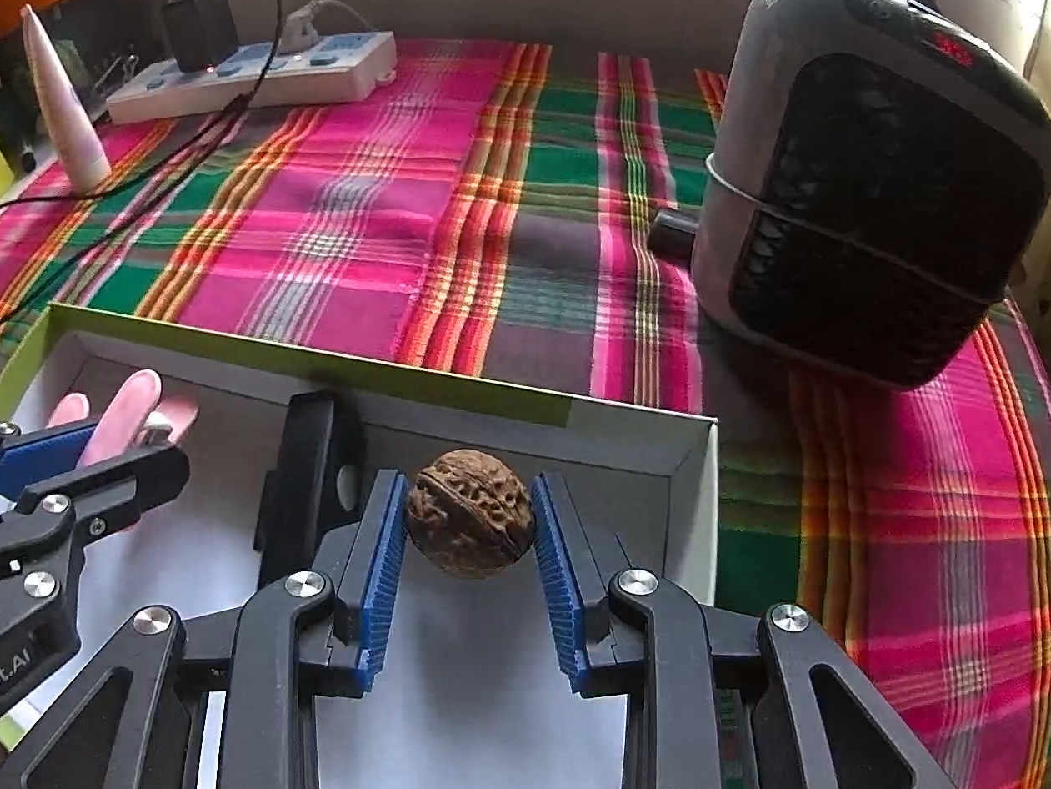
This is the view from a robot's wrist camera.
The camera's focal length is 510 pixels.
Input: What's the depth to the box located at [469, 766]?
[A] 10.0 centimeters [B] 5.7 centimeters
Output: A
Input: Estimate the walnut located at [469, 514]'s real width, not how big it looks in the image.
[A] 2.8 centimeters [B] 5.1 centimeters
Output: A
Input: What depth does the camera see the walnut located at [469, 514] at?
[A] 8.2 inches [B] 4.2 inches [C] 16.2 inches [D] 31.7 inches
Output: B
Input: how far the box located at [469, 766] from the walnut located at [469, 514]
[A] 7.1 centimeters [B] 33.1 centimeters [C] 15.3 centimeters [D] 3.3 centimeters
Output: A
